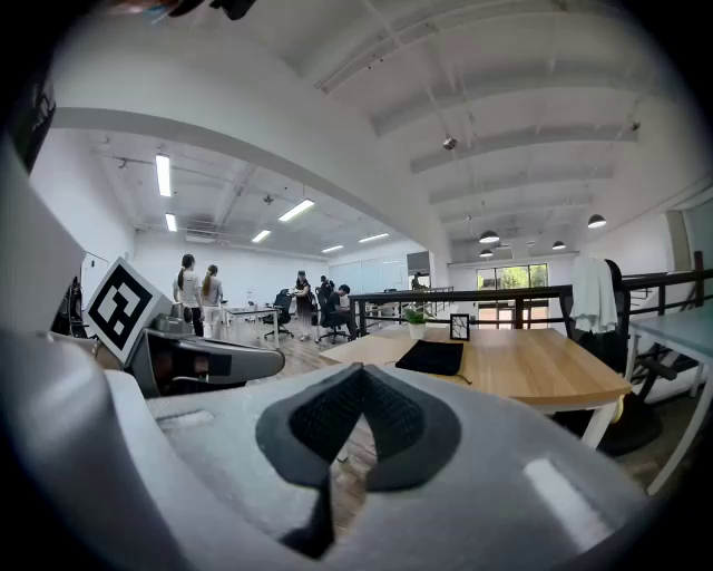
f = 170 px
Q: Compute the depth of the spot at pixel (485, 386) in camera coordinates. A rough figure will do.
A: Roughly 0.39 meters
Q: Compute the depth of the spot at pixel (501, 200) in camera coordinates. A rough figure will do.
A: Roughly 3.56 meters
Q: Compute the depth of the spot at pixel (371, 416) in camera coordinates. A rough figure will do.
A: Roughly 0.09 meters
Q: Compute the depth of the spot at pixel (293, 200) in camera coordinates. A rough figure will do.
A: Roughly 4.00 meters
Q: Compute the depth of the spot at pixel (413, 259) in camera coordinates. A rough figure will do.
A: Roughly 5.66 meters
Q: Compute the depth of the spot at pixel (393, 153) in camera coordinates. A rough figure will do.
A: Roughly 2.72 meters
